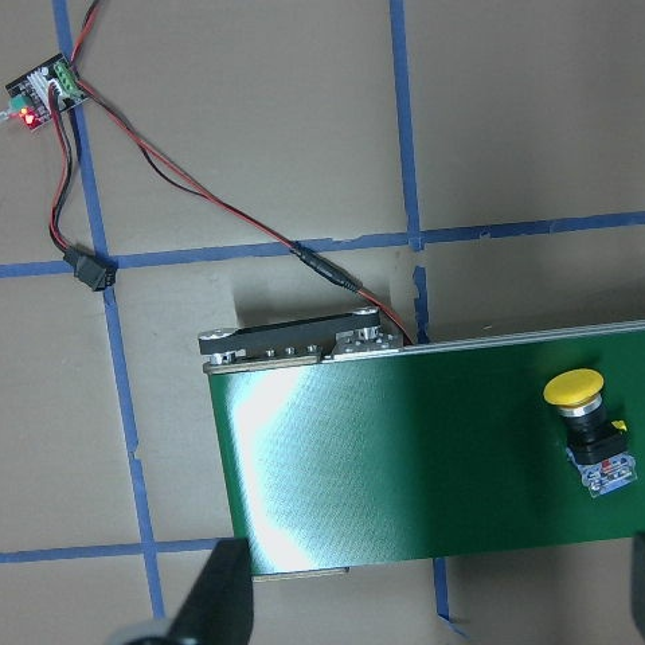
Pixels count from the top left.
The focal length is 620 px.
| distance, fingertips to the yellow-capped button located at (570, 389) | 27.1 cm |
